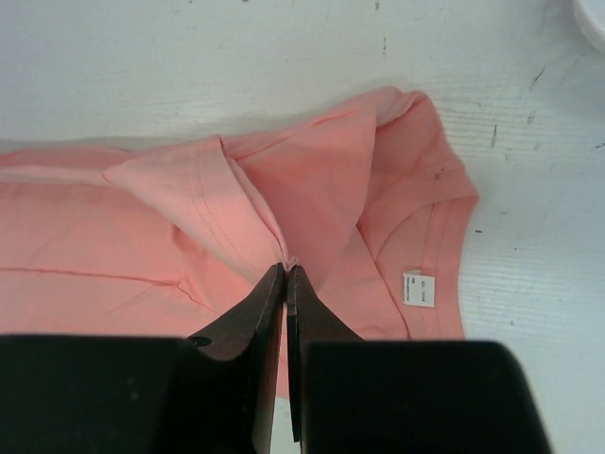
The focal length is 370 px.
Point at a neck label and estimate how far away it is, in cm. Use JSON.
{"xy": [418, 288], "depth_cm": 28.1}
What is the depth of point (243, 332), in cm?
8.0
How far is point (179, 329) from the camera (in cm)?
39.1
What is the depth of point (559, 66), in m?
0.24
